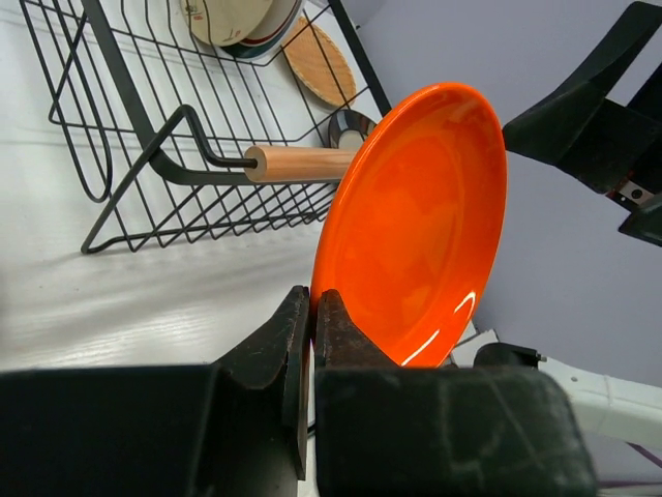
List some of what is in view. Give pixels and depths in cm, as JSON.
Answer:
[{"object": "dark-rimmed plate", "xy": [352, 126], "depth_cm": 66.3}]

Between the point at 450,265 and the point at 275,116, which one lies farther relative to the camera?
the point at 275,116

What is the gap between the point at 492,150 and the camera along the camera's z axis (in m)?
0.21

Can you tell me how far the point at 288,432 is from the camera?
8.7cm

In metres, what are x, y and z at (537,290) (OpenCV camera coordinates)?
(0.368, 0.065, 0.728)

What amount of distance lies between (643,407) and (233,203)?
47.0cm

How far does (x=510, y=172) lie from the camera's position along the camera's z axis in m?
0.74

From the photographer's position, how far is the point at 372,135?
140mm

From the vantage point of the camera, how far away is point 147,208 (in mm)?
357

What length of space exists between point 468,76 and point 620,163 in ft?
2.04

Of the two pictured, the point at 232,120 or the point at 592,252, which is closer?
the point at 232,120

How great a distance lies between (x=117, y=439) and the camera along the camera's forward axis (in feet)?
0.10

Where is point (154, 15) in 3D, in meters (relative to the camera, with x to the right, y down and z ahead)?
(-0.206, -0.275, 0.460)

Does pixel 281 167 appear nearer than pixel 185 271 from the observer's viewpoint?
Yes

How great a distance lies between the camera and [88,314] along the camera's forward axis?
29.5 cm

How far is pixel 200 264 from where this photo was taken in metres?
0.38

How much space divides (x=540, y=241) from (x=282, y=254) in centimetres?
50.0

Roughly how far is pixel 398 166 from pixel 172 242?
0.25m
